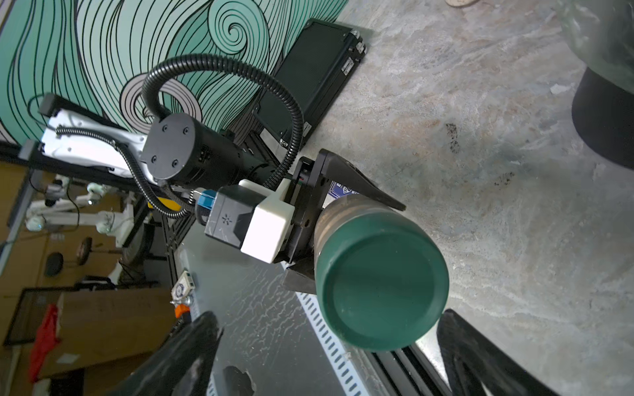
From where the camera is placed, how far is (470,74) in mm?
396

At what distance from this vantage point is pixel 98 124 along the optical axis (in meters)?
0.284

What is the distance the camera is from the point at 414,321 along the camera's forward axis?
129 mm

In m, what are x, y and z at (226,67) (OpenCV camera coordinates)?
(-0.069, -0.085, 0.158)

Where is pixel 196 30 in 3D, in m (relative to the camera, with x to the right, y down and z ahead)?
(-0.298, -0.361, 0.521)

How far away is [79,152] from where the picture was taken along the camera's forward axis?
0.921 feet

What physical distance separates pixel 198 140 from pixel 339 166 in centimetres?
11.7

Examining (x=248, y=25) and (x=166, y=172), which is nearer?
(x=166, y=172)

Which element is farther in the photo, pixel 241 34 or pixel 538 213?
pixel 241 34

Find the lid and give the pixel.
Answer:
(380, 288)

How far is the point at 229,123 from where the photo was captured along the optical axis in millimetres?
691

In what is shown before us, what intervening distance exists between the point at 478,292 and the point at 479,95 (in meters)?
0.298

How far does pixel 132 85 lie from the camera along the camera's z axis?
0.516 meters

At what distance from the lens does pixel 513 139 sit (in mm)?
338

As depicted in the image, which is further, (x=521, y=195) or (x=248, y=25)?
(x=248, y=25)

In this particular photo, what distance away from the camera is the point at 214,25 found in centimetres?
53.1

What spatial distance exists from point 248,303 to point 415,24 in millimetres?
712

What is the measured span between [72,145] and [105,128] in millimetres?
42
